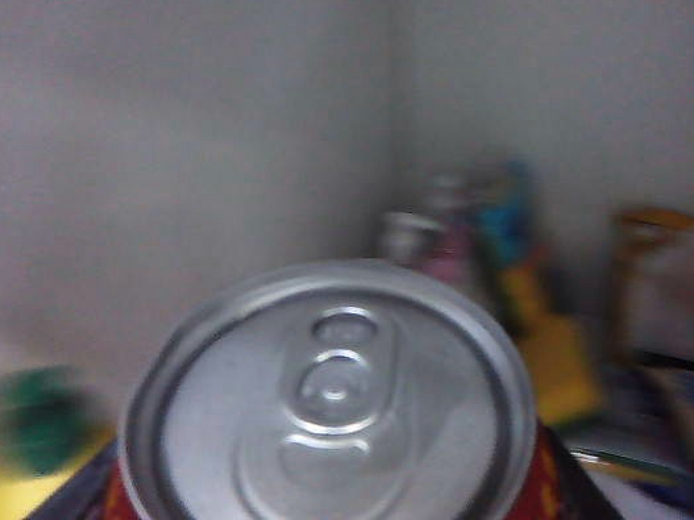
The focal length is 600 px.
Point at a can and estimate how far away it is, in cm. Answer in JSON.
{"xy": [336, 389], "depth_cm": 8.6}
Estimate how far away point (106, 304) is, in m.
0.254
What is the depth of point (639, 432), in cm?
42.6
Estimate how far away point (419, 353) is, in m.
0.091
